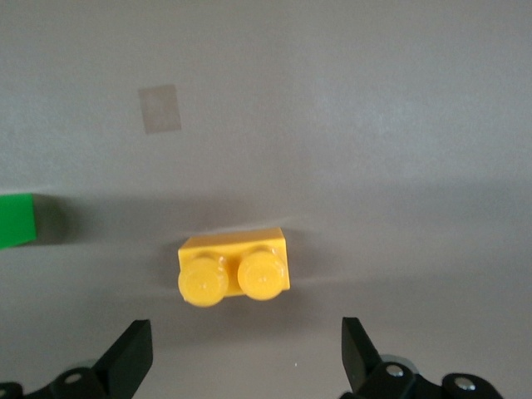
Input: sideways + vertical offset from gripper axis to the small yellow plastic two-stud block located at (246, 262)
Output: left: 2 millimetres, up: 29 millimetres
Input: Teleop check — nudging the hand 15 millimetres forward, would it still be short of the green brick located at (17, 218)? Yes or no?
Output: yes
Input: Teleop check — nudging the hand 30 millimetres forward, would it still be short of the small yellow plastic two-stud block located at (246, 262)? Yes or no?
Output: no
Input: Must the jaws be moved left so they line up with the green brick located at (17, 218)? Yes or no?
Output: yes
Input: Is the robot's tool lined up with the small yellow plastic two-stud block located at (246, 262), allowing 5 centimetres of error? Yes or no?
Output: yes
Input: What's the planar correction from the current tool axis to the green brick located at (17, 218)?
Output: left: 144 millimetres, up: 50 millimetres
